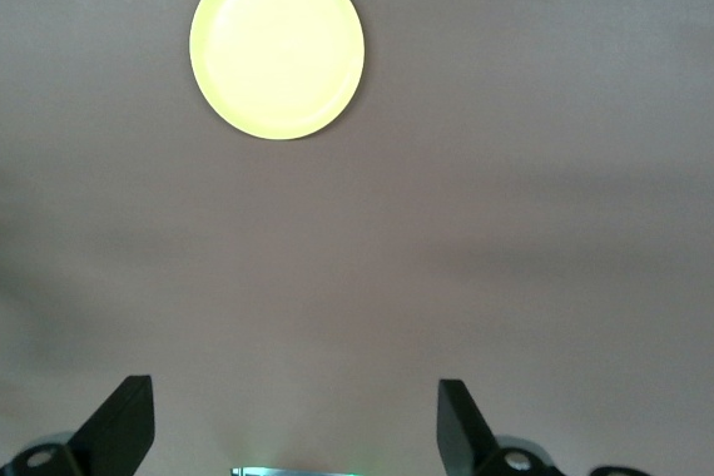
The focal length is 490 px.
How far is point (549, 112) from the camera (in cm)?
53.4
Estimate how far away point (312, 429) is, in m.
0.68
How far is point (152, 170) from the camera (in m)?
0.57
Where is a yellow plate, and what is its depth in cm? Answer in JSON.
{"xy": [278, 46], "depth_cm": 52.2}
